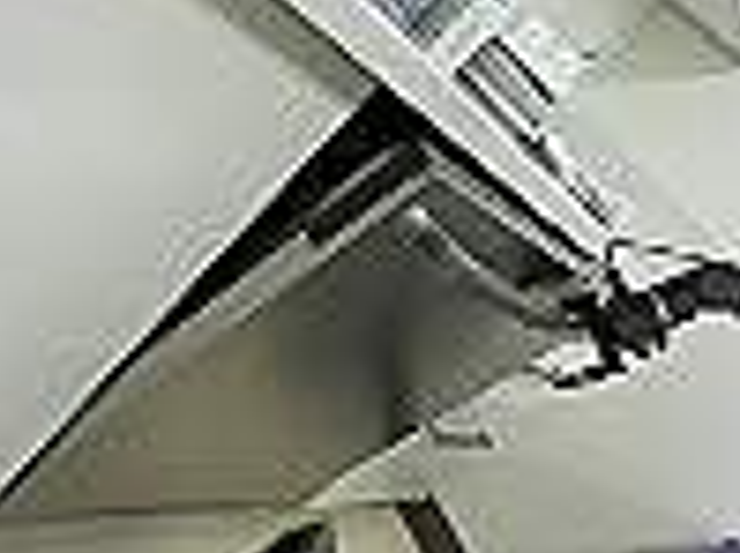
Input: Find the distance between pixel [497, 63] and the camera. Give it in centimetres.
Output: Approximately 131.9 cm.
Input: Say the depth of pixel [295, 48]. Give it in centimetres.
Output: Approximately 55.9 cm.
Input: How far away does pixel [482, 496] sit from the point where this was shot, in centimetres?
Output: 171.4 cm or so.
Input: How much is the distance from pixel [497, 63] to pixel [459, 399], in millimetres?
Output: Roughly 663 mm.
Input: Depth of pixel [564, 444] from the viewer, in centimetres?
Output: It's roughly 163.0 cm from the lens.
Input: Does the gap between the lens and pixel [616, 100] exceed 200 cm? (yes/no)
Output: No.
